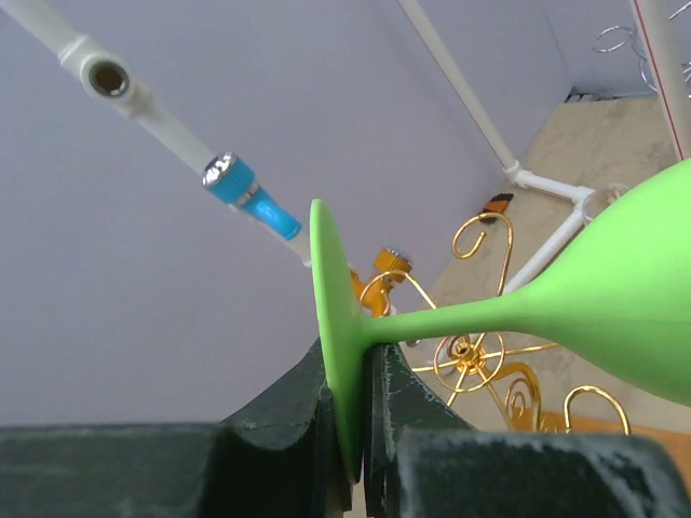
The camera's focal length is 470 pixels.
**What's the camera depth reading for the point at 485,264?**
approximately 82 centimetres

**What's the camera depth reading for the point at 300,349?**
approximately 76 centimetres

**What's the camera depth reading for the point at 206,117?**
approximately 63 centimetres

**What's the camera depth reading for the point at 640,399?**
approximately 52 centimetres

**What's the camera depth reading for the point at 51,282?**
approximately 58 centimetres

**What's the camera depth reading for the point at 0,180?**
approximately 54 centimetres

